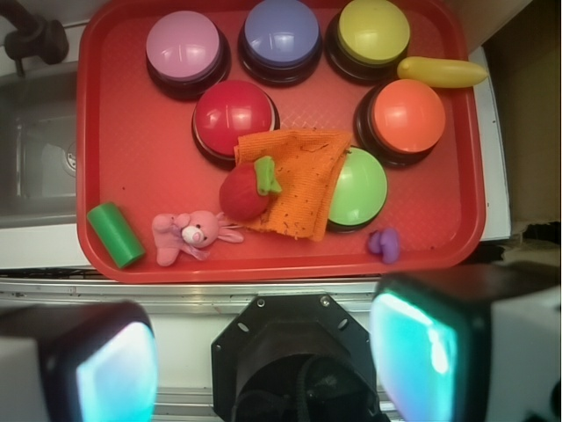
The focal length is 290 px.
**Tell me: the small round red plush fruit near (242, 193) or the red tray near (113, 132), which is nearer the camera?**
I'd say the small round red plush fruit.

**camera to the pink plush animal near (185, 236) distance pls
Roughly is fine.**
It's about 25 centimeters away.

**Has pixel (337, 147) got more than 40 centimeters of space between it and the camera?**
no

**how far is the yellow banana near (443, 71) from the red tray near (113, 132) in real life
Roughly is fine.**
33 centimeters or so.

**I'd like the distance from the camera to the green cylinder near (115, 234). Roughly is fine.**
The green cylinder near (115, 234) sits about 26 centimeters away.

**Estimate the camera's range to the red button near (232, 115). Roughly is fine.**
25 centimeters from the camera.

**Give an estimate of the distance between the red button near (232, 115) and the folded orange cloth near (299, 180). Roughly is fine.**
Close to 8 centimeters.

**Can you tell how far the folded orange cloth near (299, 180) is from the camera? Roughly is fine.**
Maybe 23 centimeters.

